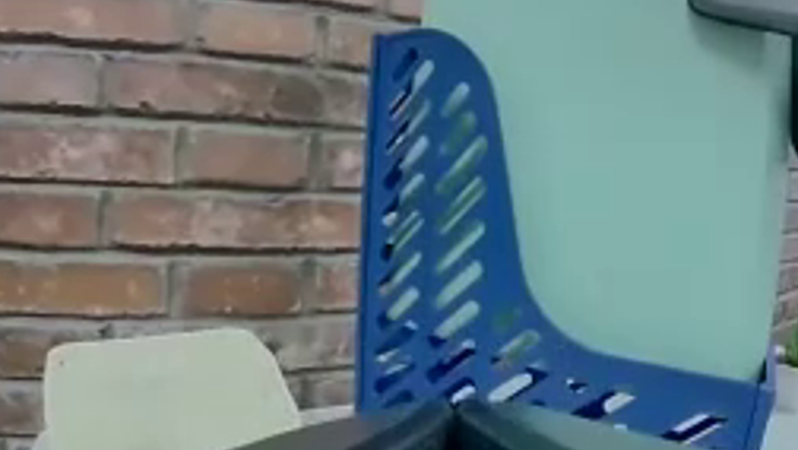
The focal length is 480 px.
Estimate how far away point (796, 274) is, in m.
0.83
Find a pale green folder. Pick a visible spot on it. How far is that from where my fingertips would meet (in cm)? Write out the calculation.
Where the fingertips would meet: at (486, 390), depth ≈ 11.0 cm
Pale green folder: at (641, 115), depth ≈ 23.1 cm
Forward = object depth − fingertip depth = 23.1 − 11.0 = 12.1 cm
Right of the fingertips ≈ 8.6 cm
Down from the fingertips ≈ -8.1 cm
Total distance = √(forward² + right² + down²) = √(12.1² + 8.6² + (-8.1)²) = 16.9 cm
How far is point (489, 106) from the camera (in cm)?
26.7
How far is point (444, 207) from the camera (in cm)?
28.1
